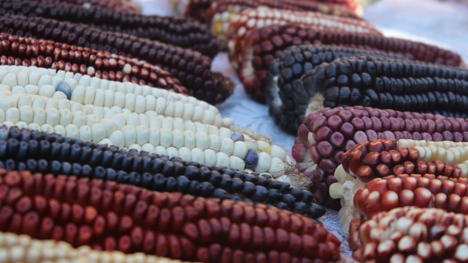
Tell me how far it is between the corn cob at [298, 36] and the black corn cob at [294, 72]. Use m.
That's roughly 0.052 m.
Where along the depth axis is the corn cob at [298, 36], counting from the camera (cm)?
About 50.8 cm from the camera.
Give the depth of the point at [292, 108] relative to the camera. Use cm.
It's 47.3 cm away.
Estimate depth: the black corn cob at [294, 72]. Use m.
I'd say 0.466 m.
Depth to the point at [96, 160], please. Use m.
Estimated at 0.352 m.
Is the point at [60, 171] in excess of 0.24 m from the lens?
yes
